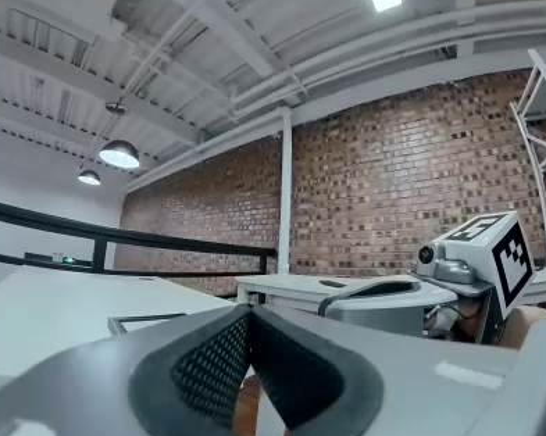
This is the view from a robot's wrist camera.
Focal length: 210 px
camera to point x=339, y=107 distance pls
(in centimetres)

207.0 centimetres, roughly.

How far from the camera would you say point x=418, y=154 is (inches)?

Approximately 63.0 inches.

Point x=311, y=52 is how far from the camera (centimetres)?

Roughly 189.3 centimetres.

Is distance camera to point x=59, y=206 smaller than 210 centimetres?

no

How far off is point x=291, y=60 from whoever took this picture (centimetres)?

Looks like 200.9 centimetres.

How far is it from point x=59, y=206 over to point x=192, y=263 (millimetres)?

It comes to 4125 millimetres.

